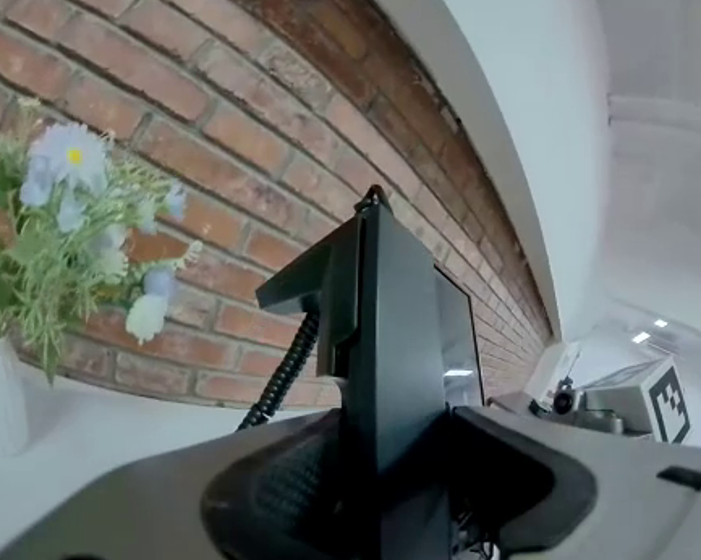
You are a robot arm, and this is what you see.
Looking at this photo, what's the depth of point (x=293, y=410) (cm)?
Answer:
Approximately 47.0cm
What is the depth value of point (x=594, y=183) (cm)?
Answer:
Approximately 90.3cm
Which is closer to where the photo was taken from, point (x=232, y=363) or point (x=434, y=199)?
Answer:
Point (x=232, y=363)
